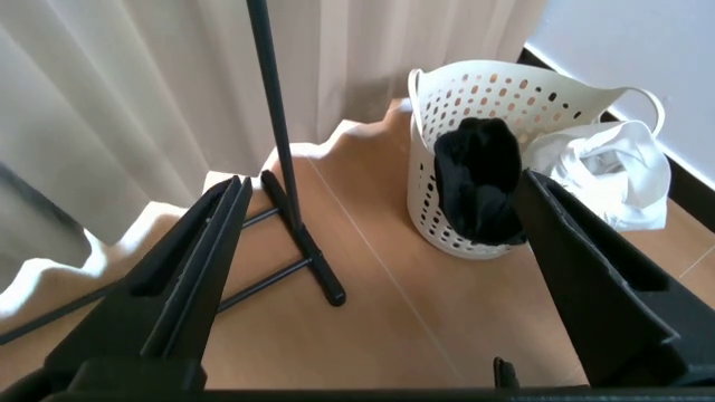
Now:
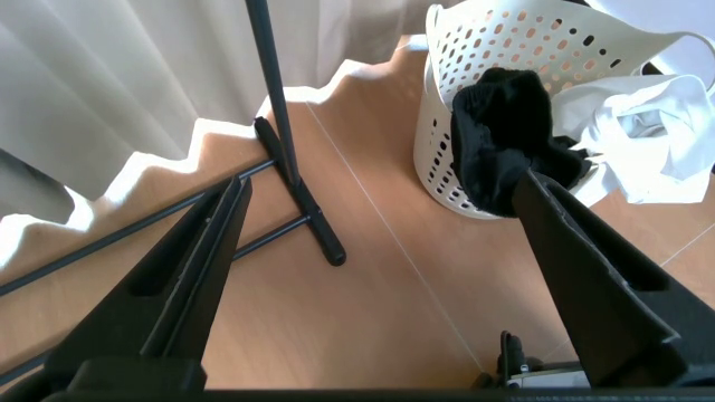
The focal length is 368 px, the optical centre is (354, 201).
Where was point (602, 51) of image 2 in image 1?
[565, 105]
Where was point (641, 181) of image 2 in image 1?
[608, 210]
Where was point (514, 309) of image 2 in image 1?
[511, 346]
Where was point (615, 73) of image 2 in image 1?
[577, 123]
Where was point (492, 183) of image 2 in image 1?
[474, 216]
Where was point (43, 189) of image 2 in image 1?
[65, 231]
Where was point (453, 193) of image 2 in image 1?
[444, 233]
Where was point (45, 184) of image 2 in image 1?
[67, 227]
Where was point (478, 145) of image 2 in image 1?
[459, 182]
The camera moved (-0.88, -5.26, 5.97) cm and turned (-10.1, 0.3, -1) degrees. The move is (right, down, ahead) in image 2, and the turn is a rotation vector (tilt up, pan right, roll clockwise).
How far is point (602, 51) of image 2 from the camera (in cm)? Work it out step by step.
Match in image 1: (565, 105)
Lens distortion: small
Without the rotation = (565, 105) rotated by (10.1, -0.3, 1) degrees = (578, 36)
Disparity in x = 578 - 602 = -24 px
Pixels from centre = 578 - 354 = 224 px
Depth = (focal length × move right - pixels from centre × move ahead) / disparity = (368 × (-0.88) - 224 × 5.97) / (-24) = (-323.84 - 1337.28) / (-24) = -1661.12 / (-24) = 69.2 cm
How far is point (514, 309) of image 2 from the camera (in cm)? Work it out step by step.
Match in image 1: (511, 346)
Lens distortion: small
Without the rotation = (511, 346) rotated by (10.1, -0.3, 1) degrees = (499, 278)
Disparity in y = 278 - 309 = -31 px
Pixels from centre = 278 - 201 = 77 px
Depth = (focal length × move down - pixels from centre × move ahead) / disparity = (368 × (-5.26) - 77 × 5.97) / (-31) = (-1935.68 - 459.69) / (-31) = -2395.37 / (-31) = 77.3 cm
